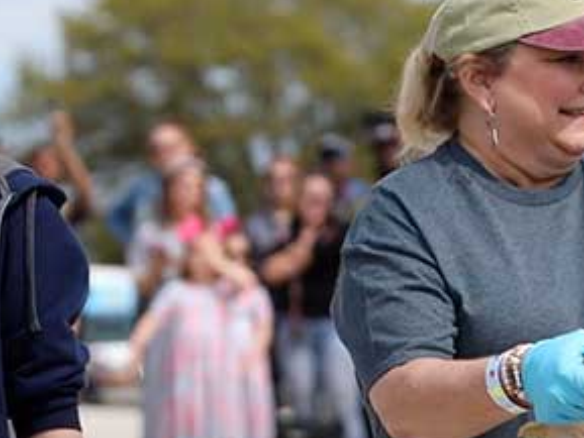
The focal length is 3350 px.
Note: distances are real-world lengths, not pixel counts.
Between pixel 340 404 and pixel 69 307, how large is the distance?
13.1 meters

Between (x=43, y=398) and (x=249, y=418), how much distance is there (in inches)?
486

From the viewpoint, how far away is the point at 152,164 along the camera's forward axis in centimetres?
1857

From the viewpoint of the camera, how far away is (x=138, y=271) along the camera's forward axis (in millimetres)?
18104

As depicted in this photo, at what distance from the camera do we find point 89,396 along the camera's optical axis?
116 feet

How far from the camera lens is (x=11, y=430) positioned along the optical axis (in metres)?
5.63

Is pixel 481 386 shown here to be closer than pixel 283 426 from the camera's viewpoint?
Yes

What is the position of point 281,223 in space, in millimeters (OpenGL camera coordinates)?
(-60, -24, -19982)

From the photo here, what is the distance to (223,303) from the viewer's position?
18.0m

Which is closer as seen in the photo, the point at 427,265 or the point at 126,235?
the point at 427,265

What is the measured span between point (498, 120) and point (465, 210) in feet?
0.63

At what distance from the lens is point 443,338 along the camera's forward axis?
513 cm

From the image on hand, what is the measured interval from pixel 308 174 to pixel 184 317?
227cm

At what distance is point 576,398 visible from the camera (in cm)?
459

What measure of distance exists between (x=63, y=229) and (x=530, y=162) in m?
0.77

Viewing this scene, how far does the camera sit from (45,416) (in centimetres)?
546

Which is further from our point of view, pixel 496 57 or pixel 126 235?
pixel 126 235

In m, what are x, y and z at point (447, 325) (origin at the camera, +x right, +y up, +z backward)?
(0.24, -0.17, -5.17)

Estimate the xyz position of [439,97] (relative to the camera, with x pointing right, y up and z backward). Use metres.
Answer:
(0.25, 0.21, -5.76)

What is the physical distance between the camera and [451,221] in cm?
531

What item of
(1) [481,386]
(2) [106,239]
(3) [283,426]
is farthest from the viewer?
(2) [106,239]

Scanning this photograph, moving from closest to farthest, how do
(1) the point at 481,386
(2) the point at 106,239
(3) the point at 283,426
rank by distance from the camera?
1. (1) the point at 481,386
2. (3) the point at 283,426
3. (2) the point at 106,239

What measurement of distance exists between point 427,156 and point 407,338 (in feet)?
1.92
